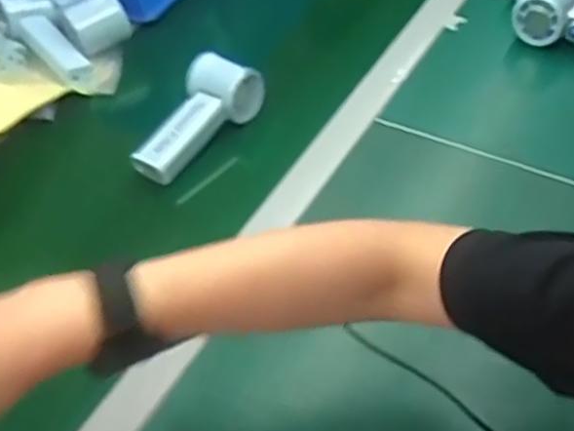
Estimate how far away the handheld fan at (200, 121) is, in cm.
65.9
